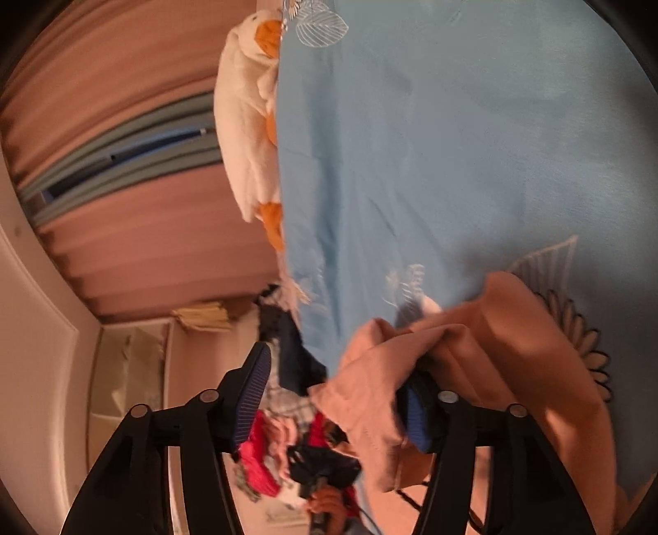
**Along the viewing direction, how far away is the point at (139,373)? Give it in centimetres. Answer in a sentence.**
The point at (139,373) appears at a camera distance of 124.5 cm.

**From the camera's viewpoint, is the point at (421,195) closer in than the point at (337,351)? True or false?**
True

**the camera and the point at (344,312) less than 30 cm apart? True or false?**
False

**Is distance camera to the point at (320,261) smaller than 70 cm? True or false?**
True

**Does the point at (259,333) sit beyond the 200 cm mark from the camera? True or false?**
False

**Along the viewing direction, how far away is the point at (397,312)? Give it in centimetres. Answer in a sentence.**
In this image, the depth of the point at (397,312) is roughly 23.2 cm.

